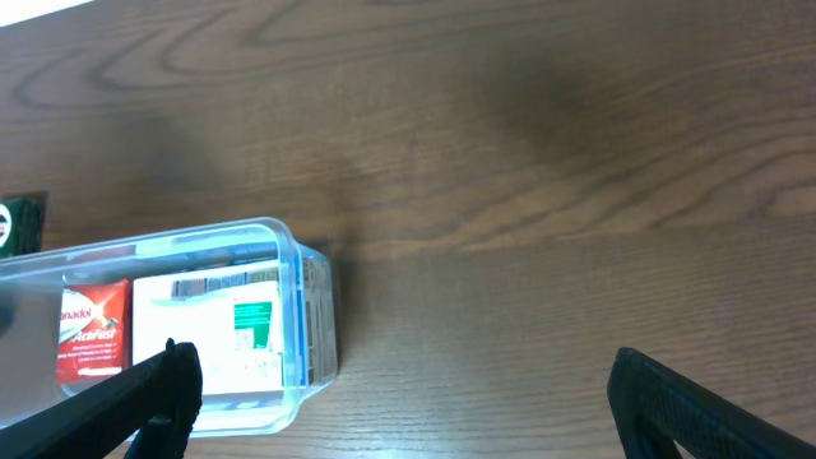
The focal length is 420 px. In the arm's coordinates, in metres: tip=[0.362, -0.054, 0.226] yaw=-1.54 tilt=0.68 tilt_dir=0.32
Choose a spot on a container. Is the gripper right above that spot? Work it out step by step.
Container: pixel (233, 244)
Going straight down, the gripper lands at: (474, 337)
Gap right in the image ≈ -0.166 m
Gap up in the image ≈ 0.066 m
Image right, in the arm's axes = (cos(yaw), sin(yaw)) = (cos(-1.54), sin(-1.54)) = (0.031, -1.000)
Image up, in the arm's axes = (-sin(yaw), cos(yaw)) = (1.000, 0.031)
Move = gap right · image right + gap up · image up = -0.166 · (0.031, -1.000) + 0.066 · (1.000, 0.031) = (0.061, 0.168) m
New position = tip + move = (0.362, -0.054) + (0.061, 0.168) = (0.423, 0.114) m
Distance to move = √(0.061² + 0.168²) = 0.179 m
Lined up (within 0.02 m)? 0.179 ≥ 0.02, so no
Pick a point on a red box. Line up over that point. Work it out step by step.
Red box: pixel (94, 319)
Going straight down, the gripper lands at: (474, 337)
Gap right in the image ≈ -0.299 m
Gap up in the image ≈ 0.011 m
Image right, in the arm's axes = (cos(yaw), sin(yaw)) = (cos(-1.54), sin(-1.54)) = (0.031, -1.000)
Image up, in the arm's axes = (-sin(yaw), cos(yaw)) = (1.000, 0.031)
Move = gap right · image right + gap up · image up = -0.299 · (0.031, -1.000) + 0.011 · (1.000, 0.031) = (0.002, 0.299) m
New position = tip + move = (0.362, -0.054) + (0.002, 0.299) = (0.364, 0.245) m
Distance to move = √(0.002² + 0.299²) = 0.299 m
Lined up before the move (within 0.02 m)? 0.299 ≥ 0.02, so no
